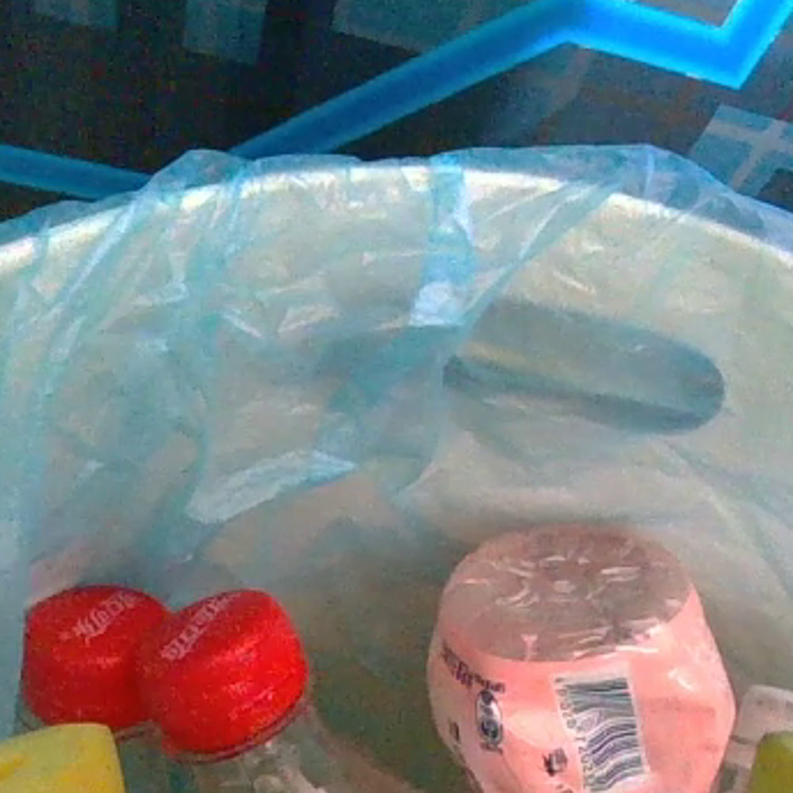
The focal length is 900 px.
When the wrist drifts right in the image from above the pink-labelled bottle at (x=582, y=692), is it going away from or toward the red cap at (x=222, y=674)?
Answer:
away from
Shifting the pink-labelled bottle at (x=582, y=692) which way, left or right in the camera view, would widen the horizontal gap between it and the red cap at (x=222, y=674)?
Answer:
right
